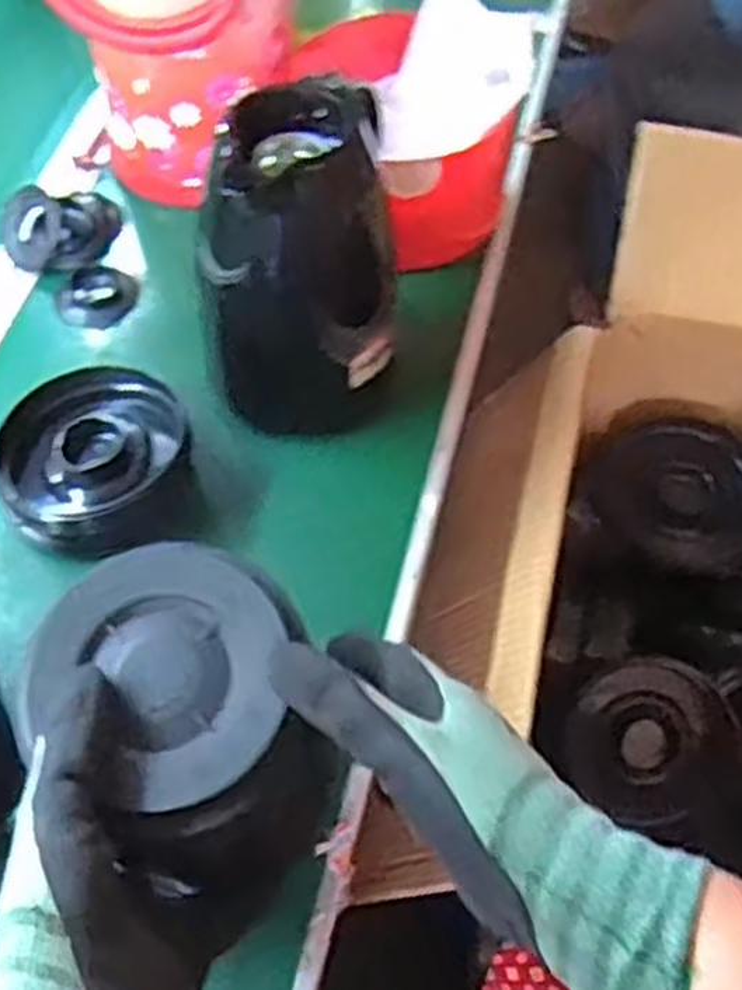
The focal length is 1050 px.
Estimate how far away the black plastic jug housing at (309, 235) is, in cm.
65.9
